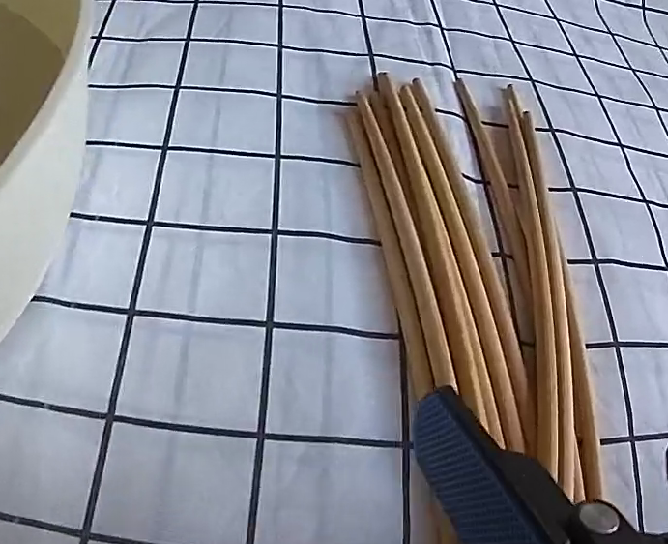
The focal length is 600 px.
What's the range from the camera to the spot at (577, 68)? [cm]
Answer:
33.0
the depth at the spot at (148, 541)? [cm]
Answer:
15.3
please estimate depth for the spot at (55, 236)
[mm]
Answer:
175
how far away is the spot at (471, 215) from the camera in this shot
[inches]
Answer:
9.3
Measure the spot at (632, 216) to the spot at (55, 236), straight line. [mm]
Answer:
256
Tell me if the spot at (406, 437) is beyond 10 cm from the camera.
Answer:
Yes
